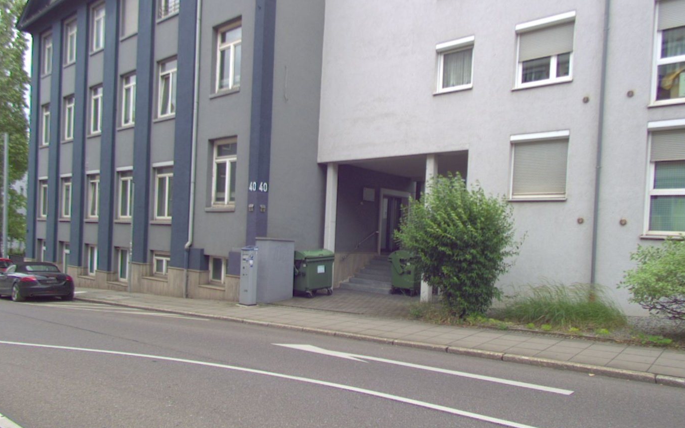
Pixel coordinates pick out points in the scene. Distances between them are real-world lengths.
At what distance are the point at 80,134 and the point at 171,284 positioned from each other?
406 inches

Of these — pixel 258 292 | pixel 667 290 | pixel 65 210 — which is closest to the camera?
pixel 667 290

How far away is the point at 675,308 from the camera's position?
8742 millimetres

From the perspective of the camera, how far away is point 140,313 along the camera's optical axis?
1401 centimetres

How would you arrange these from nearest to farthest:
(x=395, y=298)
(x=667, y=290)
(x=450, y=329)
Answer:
(x=667, y=290), (x=450, y=329), (x=395, y=298)

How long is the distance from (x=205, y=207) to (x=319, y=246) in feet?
13.3

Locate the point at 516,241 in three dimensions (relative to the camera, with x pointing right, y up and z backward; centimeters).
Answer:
(377, -59, -1093)

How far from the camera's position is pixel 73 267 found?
23.1m

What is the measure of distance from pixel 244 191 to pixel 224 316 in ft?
14.3

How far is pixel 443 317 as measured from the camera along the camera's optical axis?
1087 cm

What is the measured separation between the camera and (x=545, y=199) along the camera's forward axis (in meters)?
12.2

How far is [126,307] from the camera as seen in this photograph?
611 inches

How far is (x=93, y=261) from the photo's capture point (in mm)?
23022

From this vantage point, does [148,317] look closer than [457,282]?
No

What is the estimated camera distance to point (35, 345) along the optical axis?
813 centimetres

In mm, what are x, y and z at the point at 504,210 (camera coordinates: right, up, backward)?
(3611, 62, -11325)

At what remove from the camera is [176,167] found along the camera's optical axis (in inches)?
700

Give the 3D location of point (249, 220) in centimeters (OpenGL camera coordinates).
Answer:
(-281, -20, -1509)

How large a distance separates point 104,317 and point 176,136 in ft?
24.7

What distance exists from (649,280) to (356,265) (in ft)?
36.6

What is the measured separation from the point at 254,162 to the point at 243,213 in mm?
1606

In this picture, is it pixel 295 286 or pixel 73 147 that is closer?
pixel 295 286

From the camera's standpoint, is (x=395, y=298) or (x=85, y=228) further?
(x=85, y=228)
